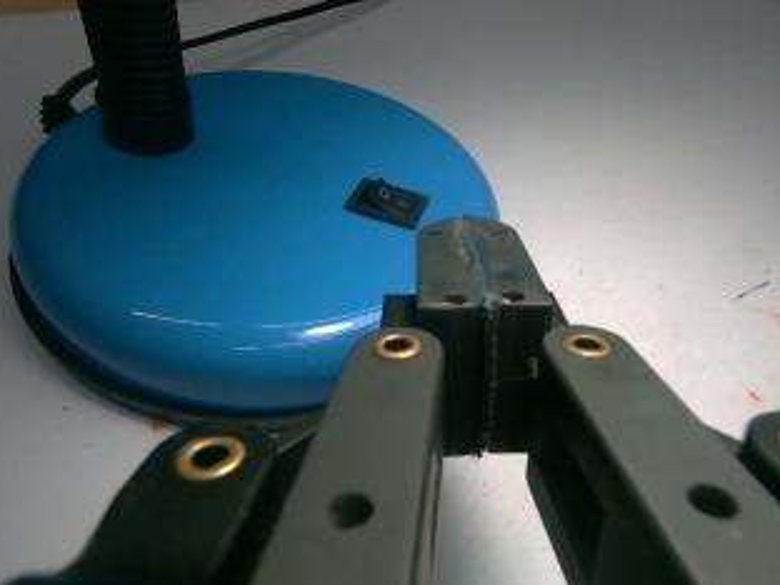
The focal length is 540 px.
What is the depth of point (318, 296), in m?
0.133
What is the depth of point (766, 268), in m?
0.213
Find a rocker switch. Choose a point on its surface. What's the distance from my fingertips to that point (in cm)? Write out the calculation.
Where the fingertips would meet: at (456, 276), depth ≈ 10.8 cm
Rocker switch: at (386, 198), depth ≈ 15.9 cm
Ahead = object depth − fingertip depth = 15.9 − 10.8 = 5.1 cm
Right of the fingertips ≈ -1.8 cm
Down from the fingertips ≈ -2.5 cm
Total distance = √(ahead² + right² + down²) = √(5.1² + (-1.8)² + (-2.5)²) = 6.0 cm
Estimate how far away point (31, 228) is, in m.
0.133
